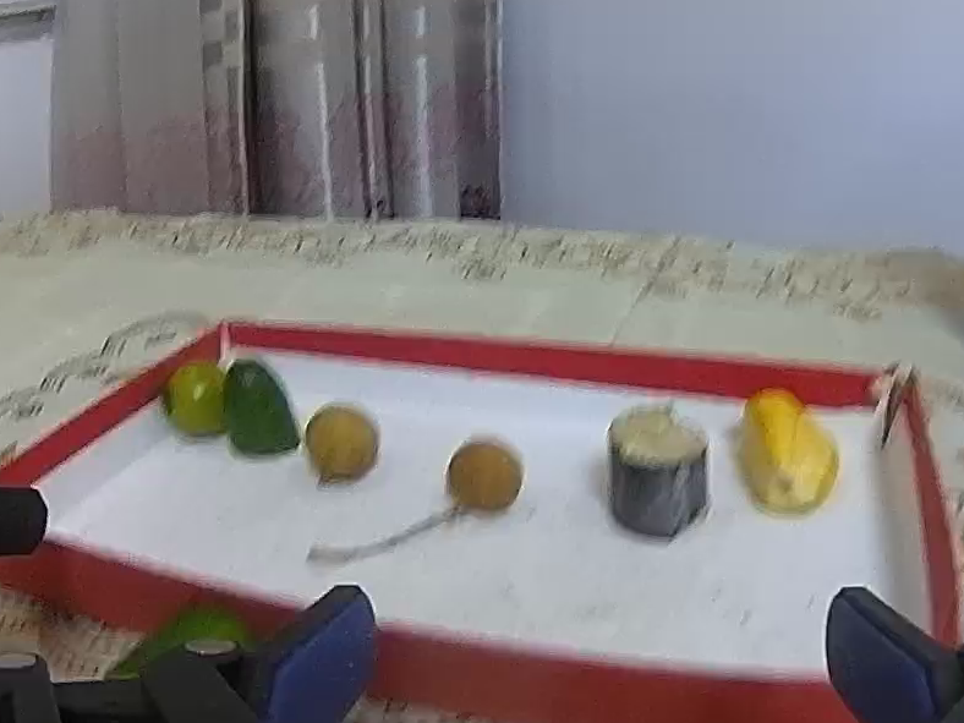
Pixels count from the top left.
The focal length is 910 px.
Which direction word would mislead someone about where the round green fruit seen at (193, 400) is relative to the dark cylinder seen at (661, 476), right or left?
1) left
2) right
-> 2) right
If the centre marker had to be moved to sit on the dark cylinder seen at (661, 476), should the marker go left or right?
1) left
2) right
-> 2) right
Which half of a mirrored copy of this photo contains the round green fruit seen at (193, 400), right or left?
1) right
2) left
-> 1) right
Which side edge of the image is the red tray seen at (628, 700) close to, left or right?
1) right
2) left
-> 1) right
